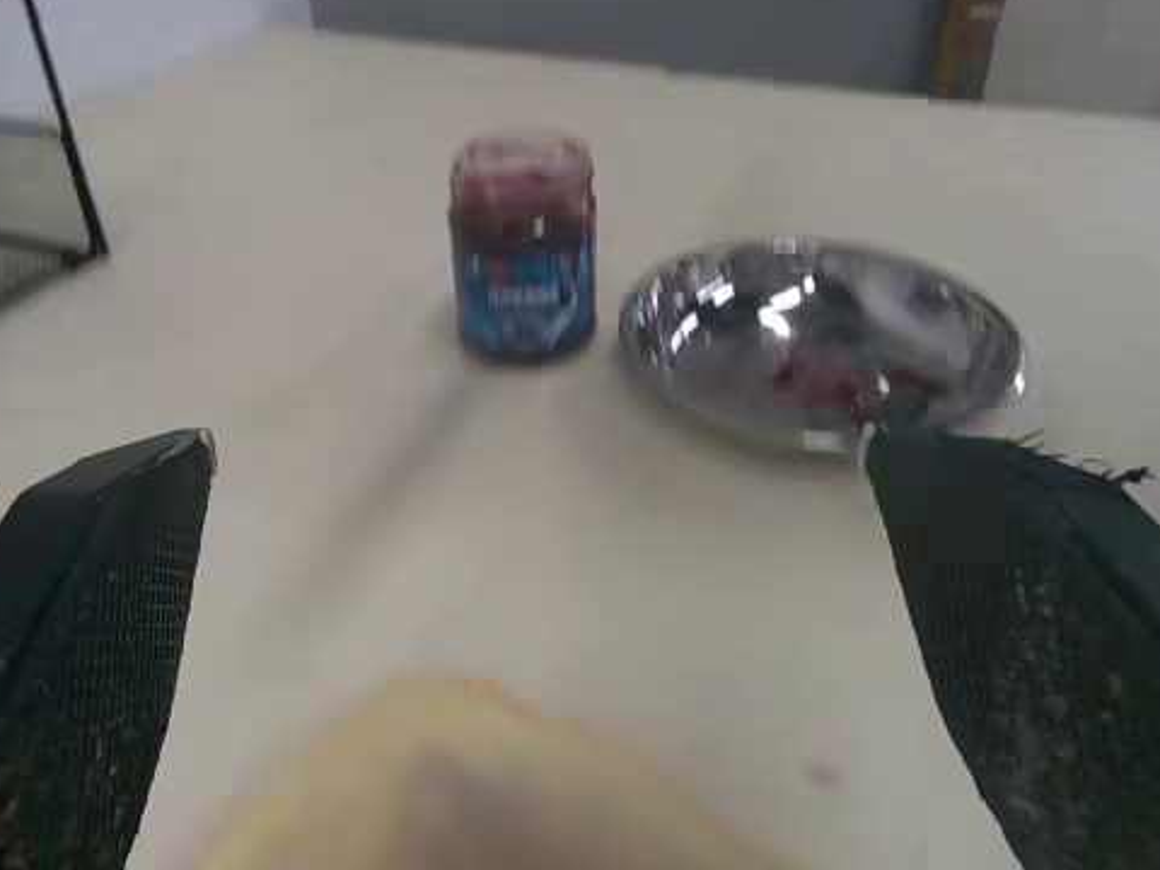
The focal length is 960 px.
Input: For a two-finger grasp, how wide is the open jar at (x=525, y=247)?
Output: Approximately 53 mm.
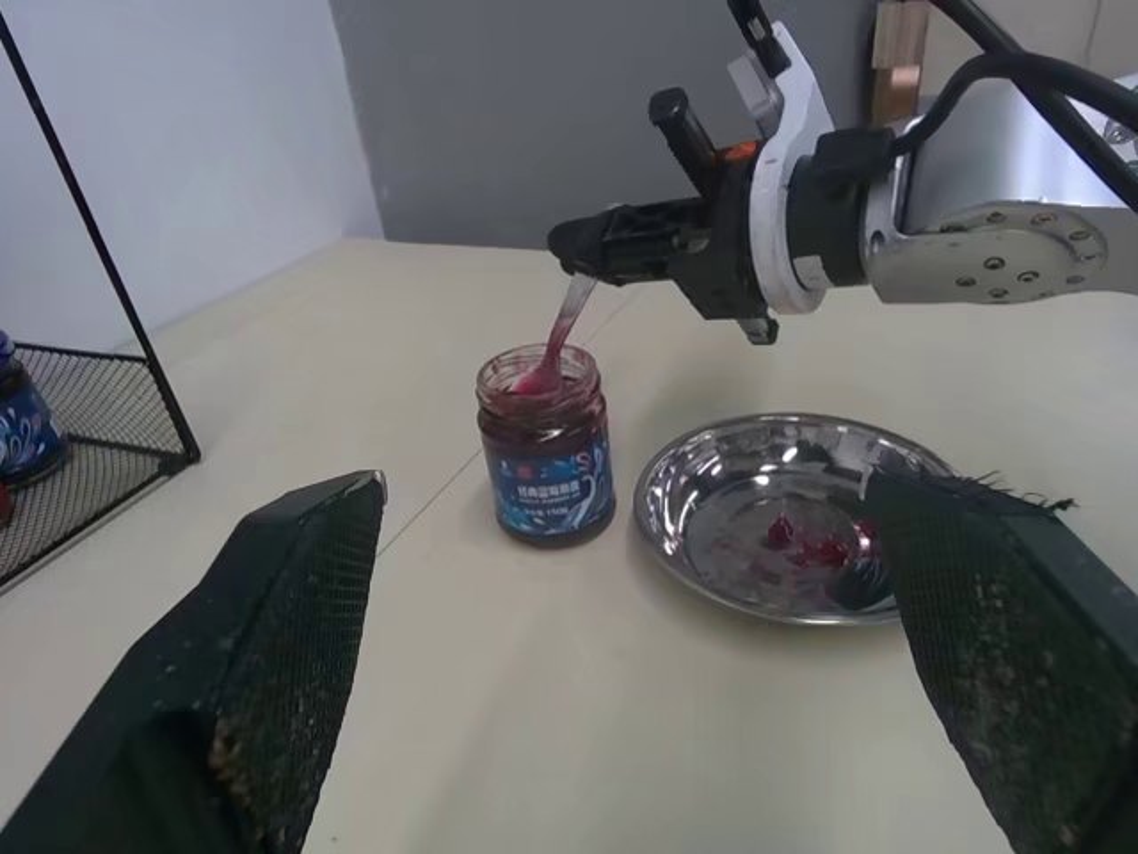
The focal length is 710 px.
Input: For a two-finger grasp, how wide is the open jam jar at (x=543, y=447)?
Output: Approximately 51 mm.
